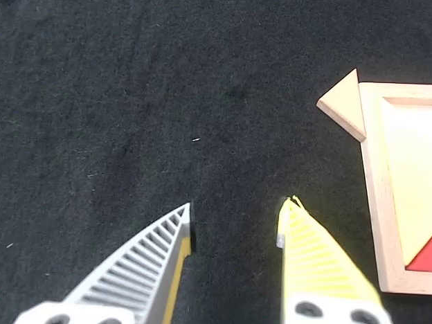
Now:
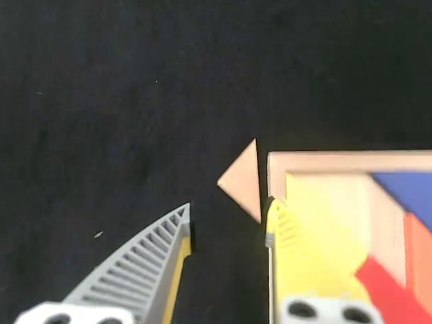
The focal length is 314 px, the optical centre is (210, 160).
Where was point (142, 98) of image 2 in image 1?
[250, 34]
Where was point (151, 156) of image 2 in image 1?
[255, 77]
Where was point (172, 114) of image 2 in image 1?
[276, 47]
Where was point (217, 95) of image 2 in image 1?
[317, 35]
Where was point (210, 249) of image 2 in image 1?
[312, 161]
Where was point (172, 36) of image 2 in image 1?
out of view
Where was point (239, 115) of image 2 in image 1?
[337, 51]
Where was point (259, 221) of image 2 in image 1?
[362, 140]
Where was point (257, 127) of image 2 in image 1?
[355, 61]
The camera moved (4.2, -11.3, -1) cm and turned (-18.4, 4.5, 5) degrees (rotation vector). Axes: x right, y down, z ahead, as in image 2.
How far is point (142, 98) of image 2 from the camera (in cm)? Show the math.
Match in image 1: (250, 34)
Lens distortion: small
With the camera's turn undone = (250, 34) rotated by (18.4, -4.5, -5) degrees = (212, -107)
Shift in y = -107 - 98 = -205 px
Pixels from centre = -107 - 160 = -267 px
Depth = (focal length * move down - pixels from centre * move ahead) / shift = (314 * (-11.3) - (-267) * (-1)) / (-205) = (-3548.2 - 267) / (-205) = -3815.2 / (-205) = 18.6 cm
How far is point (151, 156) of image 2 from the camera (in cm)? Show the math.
Match in image 1: (255, 77)
Lens distortion: small
With the camera's turn undone = (255, 77) rotated by (18.4, -4.5, -5) degrees = (222, -47)
Shift in y = -47 - 156 = -203 px
Pixels from centre = -47 - 160 = -207 px
Depth = (focal length * move down - pixels from centre * move ahead) / shift = (314 * (-11.3) - (-207) * (-1)) / (-203) = (-3548.2 - 207) / (-203) = -3755.2 / (-203) = 18.5 cm
